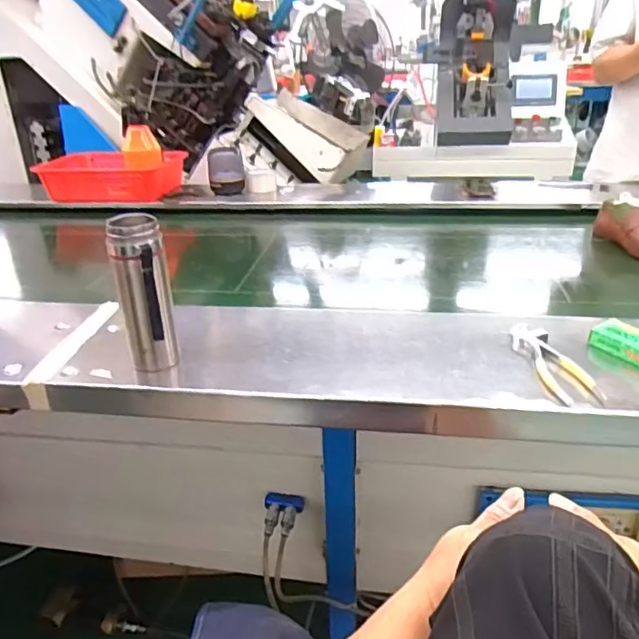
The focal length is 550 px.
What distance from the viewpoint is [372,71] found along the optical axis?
8.089 feet

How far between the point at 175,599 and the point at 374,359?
0.816 metres

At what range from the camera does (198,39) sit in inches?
68.92

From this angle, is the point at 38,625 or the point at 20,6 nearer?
the point at 38,625

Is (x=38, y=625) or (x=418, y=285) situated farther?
(x=418, y=285)

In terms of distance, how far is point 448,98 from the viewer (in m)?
2.315

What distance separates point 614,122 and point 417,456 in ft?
4.171

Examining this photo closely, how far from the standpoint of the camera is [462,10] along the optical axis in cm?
230.9

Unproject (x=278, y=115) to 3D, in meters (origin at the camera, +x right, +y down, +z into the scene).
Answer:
(-0.146, -0.719, 1.953)

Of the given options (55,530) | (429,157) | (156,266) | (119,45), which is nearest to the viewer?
(156,266)

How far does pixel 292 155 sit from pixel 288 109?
0.216 metres

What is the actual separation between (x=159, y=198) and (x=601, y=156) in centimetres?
130.3

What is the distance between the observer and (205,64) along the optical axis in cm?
182.7

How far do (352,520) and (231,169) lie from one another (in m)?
1.067

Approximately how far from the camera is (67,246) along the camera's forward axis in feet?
5.587

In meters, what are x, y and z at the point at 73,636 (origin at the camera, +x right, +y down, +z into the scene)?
(-0.514, 0.662, 1.156)

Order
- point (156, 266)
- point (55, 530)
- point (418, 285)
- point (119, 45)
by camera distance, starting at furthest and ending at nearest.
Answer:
point (418, 285) → point (119, 45) → point (55, 530) → point (156, 266)

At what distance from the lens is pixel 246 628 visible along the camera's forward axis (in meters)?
0.627

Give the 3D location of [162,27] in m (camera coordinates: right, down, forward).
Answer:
(-0.519, -0.967, 1.833)

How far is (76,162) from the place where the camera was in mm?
1710

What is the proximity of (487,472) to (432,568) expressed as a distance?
0.525 meters

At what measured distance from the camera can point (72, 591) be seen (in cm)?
122.3

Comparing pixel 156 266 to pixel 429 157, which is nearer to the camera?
pixel 156 266
